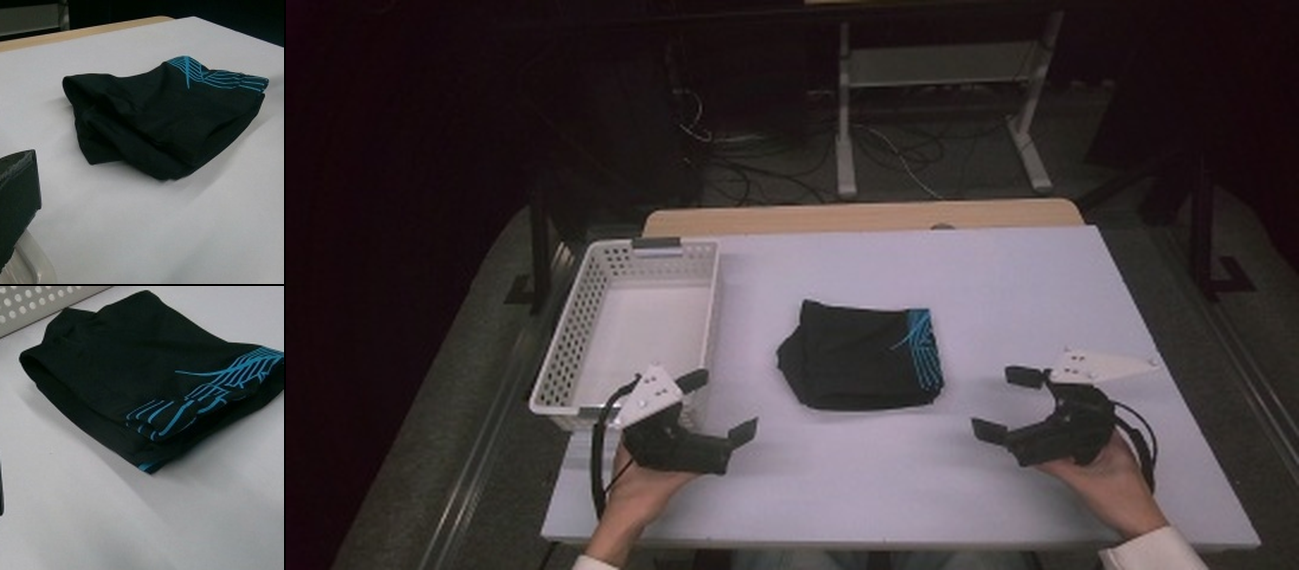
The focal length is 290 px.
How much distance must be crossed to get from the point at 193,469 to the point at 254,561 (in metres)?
0.06

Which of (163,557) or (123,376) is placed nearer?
(163,557)

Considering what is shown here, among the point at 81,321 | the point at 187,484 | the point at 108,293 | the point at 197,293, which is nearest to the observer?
the point at 187,484

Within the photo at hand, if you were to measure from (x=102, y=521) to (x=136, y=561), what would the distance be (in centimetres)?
3.2

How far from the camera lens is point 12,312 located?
0.36 metres

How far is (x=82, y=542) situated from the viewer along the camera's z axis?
166mm

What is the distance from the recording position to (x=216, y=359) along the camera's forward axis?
0.24 meters

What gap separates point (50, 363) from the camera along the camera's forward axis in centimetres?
23.3

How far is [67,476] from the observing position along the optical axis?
20.1cm

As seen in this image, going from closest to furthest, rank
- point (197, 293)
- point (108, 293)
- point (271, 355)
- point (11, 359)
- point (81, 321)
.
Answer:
point (271, 355)
point (81, 321)
point (11, 359)
point (197, 293)
point (108, 293)

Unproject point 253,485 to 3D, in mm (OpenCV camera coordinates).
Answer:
(67, 35, 182)

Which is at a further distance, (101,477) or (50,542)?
(101,477)

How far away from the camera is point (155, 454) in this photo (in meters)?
0.19

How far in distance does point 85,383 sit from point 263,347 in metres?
0.14

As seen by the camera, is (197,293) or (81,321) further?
(197,293)

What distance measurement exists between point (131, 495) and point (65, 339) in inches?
6.16

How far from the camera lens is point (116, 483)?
193 mm

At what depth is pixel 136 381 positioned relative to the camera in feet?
0.76

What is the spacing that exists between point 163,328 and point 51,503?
0.19 meters

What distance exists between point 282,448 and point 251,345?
91mm

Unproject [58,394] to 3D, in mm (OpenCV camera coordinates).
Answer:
(-70, -28, 238)

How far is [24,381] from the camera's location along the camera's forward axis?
0.962 feet

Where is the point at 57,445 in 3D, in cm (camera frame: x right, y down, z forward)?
(-6.6, 1.4, 22.3)
